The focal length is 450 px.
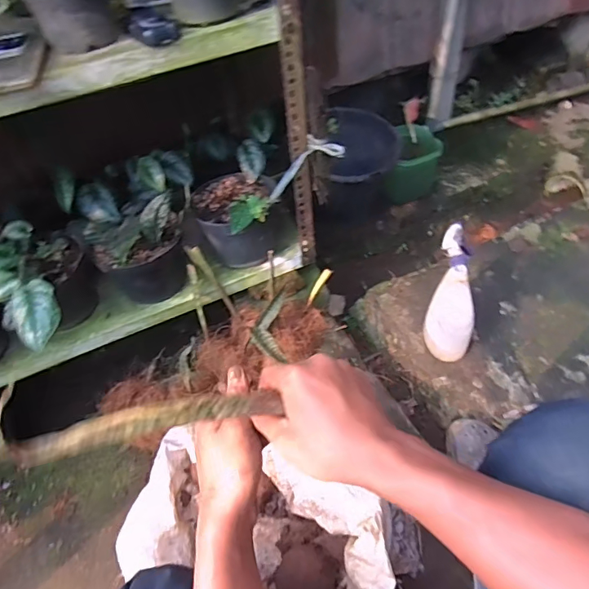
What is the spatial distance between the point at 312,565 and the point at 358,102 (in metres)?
1.165

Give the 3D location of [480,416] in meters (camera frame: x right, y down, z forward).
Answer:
(0.352, 0.231, 0.860)

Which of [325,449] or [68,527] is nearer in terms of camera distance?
[325,449]

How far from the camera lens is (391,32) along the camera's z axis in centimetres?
122.8

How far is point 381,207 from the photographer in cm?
123.9

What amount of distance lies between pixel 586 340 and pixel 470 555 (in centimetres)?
82.9

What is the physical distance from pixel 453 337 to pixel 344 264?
0.438m

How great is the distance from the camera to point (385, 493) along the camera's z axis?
314 mm

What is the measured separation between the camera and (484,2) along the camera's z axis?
1261mm

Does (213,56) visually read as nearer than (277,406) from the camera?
No

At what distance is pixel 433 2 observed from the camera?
1.207 metres

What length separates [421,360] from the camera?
0.976 m

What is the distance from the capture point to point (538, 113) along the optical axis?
1.551 meters

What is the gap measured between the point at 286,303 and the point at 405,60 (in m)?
0.820

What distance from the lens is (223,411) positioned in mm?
347

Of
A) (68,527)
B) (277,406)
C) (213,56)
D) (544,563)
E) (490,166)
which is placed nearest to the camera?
(544,563)

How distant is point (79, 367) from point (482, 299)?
34.80 inches

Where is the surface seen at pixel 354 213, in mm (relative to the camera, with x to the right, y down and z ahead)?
(162, -219, 1230)

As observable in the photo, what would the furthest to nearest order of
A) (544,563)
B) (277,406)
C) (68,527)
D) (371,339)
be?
(371,339), (68,527), (277,406), (544,563)

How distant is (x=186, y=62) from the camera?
0.610 m

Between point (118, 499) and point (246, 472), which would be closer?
point (246, 472)

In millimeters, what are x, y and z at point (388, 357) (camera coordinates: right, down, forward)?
(217, 145, 1046)

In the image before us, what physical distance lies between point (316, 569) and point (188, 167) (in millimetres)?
735
